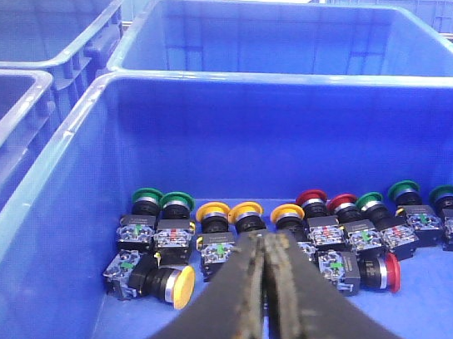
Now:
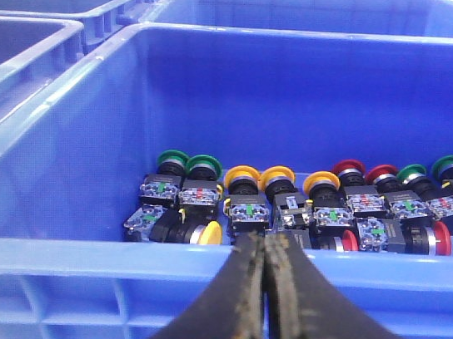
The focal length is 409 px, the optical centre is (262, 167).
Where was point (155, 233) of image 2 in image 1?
[133, 280]
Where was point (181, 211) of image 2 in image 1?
[156, 255]
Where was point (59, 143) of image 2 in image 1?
[40, 233]
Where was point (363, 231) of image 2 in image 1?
[323, 265]
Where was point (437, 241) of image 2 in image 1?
[388, 272]
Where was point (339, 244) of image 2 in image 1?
hidden
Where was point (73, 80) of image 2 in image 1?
[48, 165]
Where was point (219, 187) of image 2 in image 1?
[192, 224]
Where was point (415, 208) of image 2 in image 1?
[370, 239]
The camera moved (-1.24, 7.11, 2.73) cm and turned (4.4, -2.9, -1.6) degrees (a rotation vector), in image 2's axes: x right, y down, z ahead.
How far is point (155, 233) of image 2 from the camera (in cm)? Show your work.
In image 1: (133, 280)
Lens distortion: small
Corrected for the turn = (133, 280) rotated by (-4.4, 2.9, 1.6) degrees = (149, 309)
Disparity in y = 309 - 233 = 76 px
Pixels from centre = 309 - 167 = 142 px
Depth = (focal length * move down - pixels from centre * move ahead) / disparity = (409 * 7.11 - 142 * 2.73) / 76 = (2907.99 - 387.66) / 76 = 2520.33 / 76 = 33.2 cm
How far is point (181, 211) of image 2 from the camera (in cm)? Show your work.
In image 1: (156, 255)
Lens distortion: small
Corrected for the turn = (156, 255) rotated by (-4.4, 2.9, 1.6) degrees = (173, 284)
Disparity in y = 284 - 211 = 73 px
Pixels from centre = 284 - 167 = 117 px
Depth = (focal length * move down - pixels from centre * move ahead) / disparity = (409 * 7.11 - 117 * 2.73) / 73 = (2907.99 - 319.41) / 73 = 2588.58 / 73 = 35.5 cm
